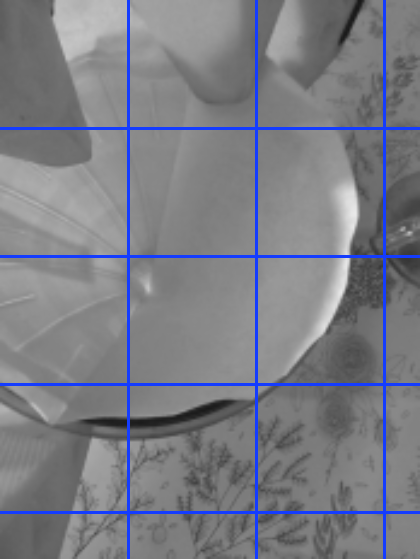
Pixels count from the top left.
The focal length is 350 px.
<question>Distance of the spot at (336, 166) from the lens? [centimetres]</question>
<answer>9.0</answer>
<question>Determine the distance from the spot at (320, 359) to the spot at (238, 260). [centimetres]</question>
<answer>17.7</answer>
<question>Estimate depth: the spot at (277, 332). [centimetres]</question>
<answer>8.6</answer>
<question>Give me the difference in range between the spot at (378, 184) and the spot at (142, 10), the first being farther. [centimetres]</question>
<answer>21.9</answer>
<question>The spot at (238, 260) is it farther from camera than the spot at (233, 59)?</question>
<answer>Yes</answer>
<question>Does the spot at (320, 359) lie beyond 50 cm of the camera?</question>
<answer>No</answer>
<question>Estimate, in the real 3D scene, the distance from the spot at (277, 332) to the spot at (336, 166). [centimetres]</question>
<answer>4.5</answer>
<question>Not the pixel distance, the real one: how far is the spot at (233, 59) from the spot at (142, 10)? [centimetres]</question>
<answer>2.4</answer>
